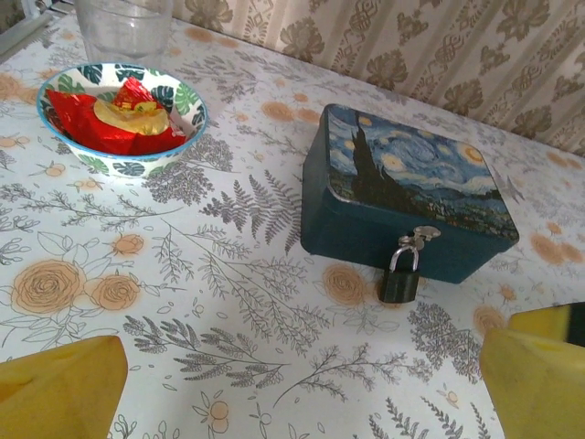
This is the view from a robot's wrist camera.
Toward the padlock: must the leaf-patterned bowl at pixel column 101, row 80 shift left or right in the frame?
right
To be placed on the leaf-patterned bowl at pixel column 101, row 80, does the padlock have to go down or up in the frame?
up
